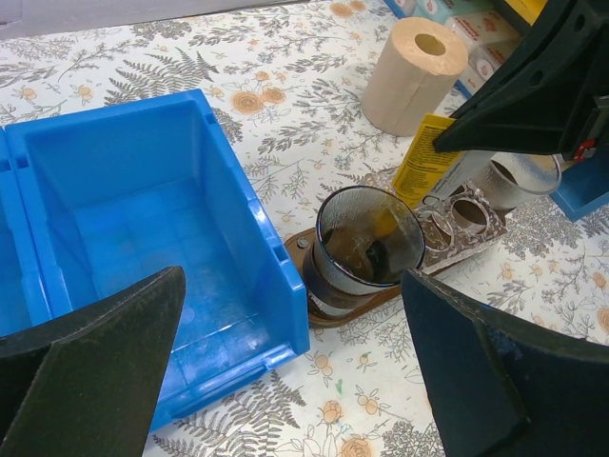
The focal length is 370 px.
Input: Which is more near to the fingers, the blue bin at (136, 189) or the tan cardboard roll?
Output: The blue bin.
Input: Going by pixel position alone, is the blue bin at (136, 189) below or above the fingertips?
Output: Above.
